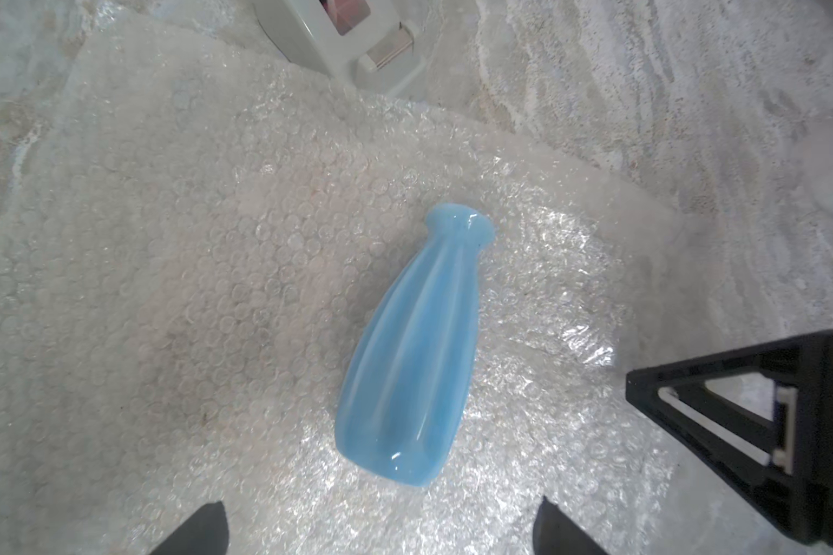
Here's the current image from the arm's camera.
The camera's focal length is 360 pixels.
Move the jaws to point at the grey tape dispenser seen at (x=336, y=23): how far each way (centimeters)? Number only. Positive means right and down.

[-2.6, -12.4]

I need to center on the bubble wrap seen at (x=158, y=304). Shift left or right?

left

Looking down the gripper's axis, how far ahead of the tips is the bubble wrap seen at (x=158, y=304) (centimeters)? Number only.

12.1

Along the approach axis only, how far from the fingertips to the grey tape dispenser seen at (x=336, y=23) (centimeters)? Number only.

17.1

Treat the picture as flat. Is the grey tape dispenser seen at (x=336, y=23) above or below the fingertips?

above

